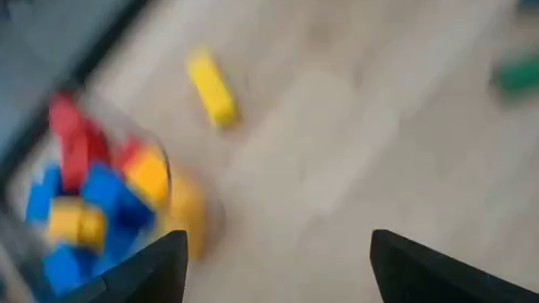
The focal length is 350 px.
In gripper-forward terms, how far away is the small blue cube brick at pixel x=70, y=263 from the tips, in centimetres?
15.9
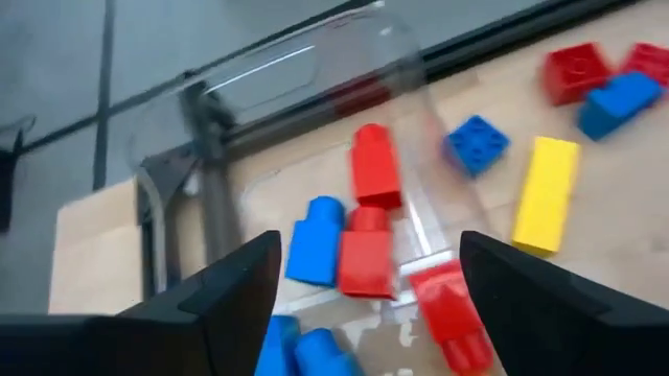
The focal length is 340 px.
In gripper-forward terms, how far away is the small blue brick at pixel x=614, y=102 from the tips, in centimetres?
11.4
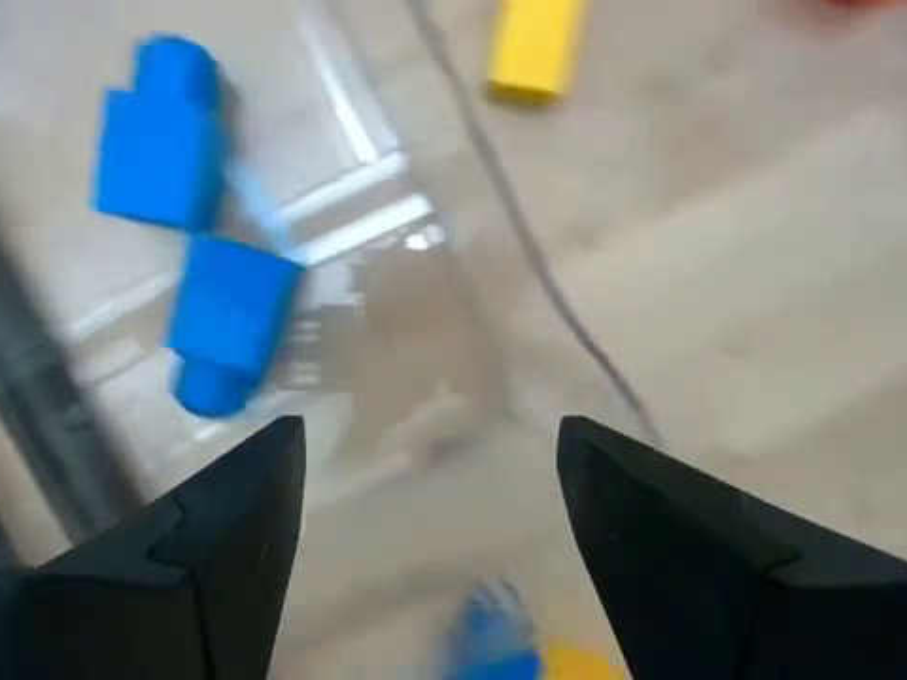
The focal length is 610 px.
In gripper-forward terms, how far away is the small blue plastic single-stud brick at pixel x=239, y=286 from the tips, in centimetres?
9.0
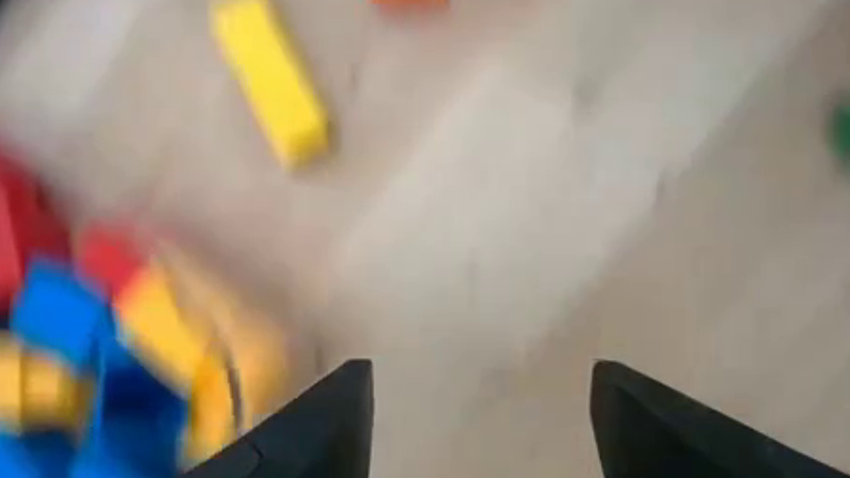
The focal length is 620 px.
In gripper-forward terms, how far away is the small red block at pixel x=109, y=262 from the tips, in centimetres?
13.4
